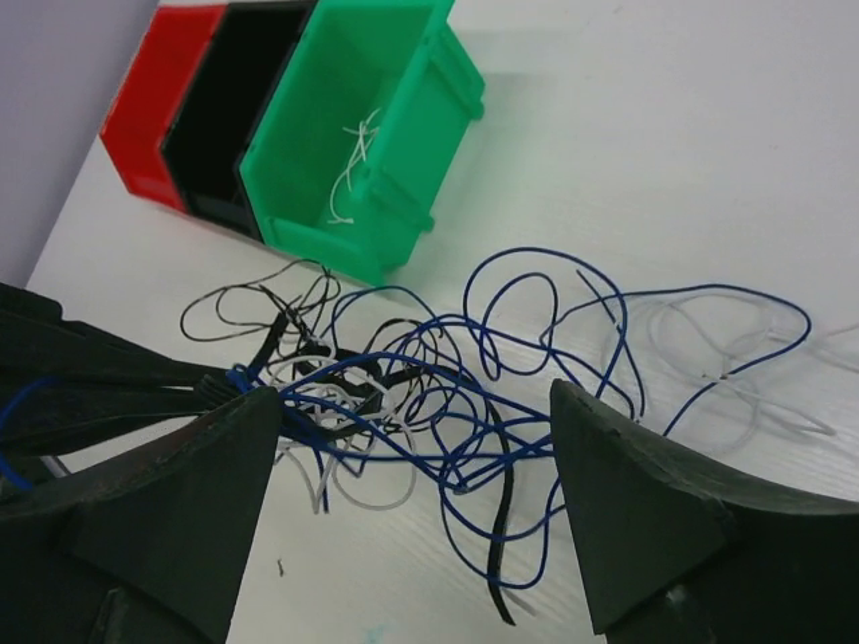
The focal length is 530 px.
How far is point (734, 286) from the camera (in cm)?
26.6
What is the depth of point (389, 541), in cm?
32.4
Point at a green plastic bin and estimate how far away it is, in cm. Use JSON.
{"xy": [389, 59], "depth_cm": 40.2}
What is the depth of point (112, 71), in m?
0.697
